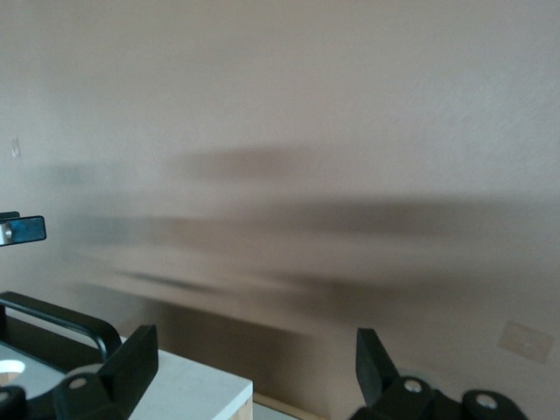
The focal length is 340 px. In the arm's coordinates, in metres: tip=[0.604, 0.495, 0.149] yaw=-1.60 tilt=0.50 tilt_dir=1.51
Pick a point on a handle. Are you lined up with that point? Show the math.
Handle: at (70, 318)
Where the gripper would land: (350, 263)
Gap right in the picture ≈ -0.158 m
Gap up in the picture ≈ -0.022 m
Picture right, in the arm's axes = (cos(yaw), sin(yaw)) = (cos(-1.60), sin(-1.60)) = (-0.029, -1.000)
Picture up, in the arm's axes = (-sin(yaw), cos(yaw)) = (1.000, -0.029)
Move = gap right * picture right + gap up * picture up = -0.158 * (-0.029, -1.000) + (-0.022) * (1.000, -0.029) = (-0.017, 0.159) m
Goal = tip + move = (0.604, 0.495) + (-0.017, 0.159) = (0.587, 0.654) m
Distance to move = sqrt((-0.017)^2 + 0.159^2) = 0.160 m
Lined up (within 0.02 m)? 0.160 >= 0.02, so no
